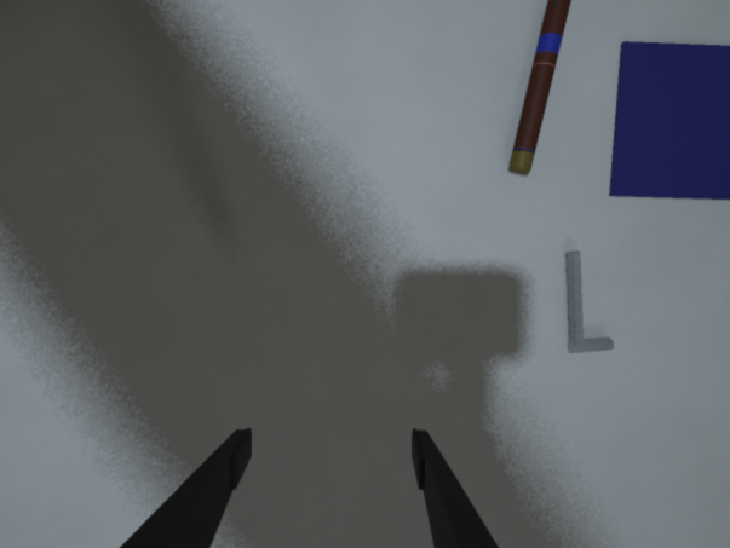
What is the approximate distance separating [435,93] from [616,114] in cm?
8.8

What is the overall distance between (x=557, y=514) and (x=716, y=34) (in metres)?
0.250

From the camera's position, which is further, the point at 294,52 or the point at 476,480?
the point at 476,480

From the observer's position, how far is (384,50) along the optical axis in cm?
18.9

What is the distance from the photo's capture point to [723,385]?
210mm

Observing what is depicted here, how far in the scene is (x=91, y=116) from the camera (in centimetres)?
18.9

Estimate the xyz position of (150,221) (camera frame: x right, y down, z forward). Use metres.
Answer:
(-0.103, -0.025, 0.194)

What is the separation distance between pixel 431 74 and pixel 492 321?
0.403ft

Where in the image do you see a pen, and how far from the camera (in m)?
(540, 79), 0.183 m

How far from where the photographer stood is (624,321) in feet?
0.673

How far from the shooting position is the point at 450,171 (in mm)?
196

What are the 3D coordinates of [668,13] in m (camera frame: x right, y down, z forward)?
(0.144, -0.123, 0.191)

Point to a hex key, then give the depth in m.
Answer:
[576,311], 0.198 m

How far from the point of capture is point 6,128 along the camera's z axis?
189 mm

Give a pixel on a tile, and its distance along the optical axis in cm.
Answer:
[682,121], 19.4 cm

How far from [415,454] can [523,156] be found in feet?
0.447

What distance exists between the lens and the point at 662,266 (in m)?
0.203

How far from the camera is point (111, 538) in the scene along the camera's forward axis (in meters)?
0.210

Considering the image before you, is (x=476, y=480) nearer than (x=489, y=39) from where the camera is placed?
No
